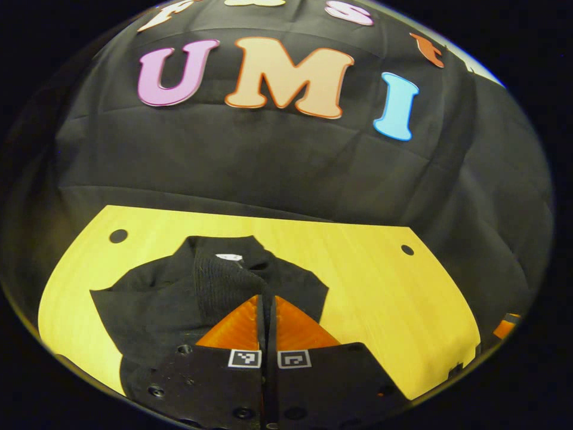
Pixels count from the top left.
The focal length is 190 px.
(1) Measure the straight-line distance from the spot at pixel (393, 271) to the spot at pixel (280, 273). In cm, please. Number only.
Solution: 28.2
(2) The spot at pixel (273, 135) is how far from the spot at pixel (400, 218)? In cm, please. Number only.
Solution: 55.8
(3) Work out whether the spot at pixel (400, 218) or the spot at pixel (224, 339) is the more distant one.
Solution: spot at pixel (400, 218)
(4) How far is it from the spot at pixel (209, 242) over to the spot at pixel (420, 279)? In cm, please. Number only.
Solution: 53.0
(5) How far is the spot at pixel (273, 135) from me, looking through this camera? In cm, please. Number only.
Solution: 49.8
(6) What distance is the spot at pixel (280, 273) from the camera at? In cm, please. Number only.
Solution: 33.5
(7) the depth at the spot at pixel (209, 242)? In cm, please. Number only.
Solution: 36.4
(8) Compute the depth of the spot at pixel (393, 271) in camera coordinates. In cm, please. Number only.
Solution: 39.2
